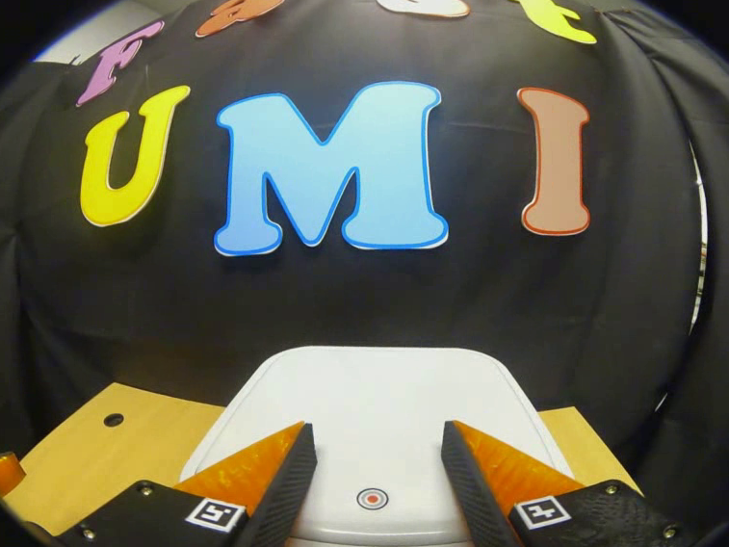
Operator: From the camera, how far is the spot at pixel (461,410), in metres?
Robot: Its depth is about 0.17 m.
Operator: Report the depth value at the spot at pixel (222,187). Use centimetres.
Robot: 43 cm from the camera.
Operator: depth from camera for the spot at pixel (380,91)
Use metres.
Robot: 0.39 m, roughly.
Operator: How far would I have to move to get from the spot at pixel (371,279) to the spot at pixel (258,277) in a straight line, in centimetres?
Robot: The distance is about 17 cm.
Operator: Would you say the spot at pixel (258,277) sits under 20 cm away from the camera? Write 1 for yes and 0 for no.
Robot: 0
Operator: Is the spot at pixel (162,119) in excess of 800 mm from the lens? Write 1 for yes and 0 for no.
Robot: 0
